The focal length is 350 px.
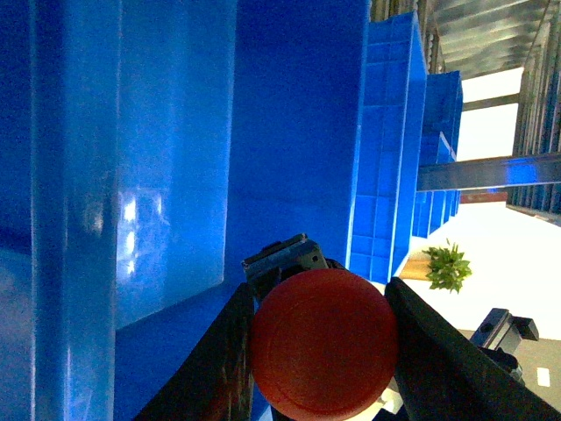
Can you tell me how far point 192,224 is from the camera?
0.392 metres

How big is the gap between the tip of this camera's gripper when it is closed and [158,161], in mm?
273

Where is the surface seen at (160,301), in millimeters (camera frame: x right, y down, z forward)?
(-121, 88, 358)

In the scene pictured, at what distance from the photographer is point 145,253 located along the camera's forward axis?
1.090 ft

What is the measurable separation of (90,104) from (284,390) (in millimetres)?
90

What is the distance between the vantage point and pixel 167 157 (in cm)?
34.7

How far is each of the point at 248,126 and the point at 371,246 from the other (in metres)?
0.261

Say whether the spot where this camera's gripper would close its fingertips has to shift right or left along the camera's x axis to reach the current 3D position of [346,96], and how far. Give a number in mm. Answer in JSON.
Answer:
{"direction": "right", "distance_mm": 65}

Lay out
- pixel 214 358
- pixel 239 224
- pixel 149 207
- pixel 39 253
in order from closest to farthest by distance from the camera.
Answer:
1. pixel 214 358
2. pixel 39 253
3. pixel 149 207
4. pixel 239 224

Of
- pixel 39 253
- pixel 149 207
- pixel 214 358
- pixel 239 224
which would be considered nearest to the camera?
pixel 214 358

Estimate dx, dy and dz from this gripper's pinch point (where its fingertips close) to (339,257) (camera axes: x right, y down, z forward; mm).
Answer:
(60, 27, 299)

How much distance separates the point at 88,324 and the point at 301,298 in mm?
66

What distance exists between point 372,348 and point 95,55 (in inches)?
4.11

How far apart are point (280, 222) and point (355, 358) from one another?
348mm

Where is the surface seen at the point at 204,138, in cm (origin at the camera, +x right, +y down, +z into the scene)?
(-8.4, -8.7, 39.8)

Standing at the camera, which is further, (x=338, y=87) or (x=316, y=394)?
(x=338, y=87)

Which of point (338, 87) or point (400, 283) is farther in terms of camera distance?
point (338, 87)

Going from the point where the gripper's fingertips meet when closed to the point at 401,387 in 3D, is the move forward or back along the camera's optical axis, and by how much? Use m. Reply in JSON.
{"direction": "back", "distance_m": 0.026}

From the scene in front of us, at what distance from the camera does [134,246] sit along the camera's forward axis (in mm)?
317

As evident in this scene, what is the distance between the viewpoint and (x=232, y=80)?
43.9 centimetres

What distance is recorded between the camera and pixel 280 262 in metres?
0.119

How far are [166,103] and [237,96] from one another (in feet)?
0.404

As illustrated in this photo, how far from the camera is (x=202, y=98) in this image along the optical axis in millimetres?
386

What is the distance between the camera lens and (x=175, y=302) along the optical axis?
0.380 meters

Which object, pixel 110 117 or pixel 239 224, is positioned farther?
pixel 239 224

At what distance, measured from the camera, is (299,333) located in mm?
81

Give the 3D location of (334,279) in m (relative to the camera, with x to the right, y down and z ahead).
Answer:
(0.013, 0.015, 0.083)
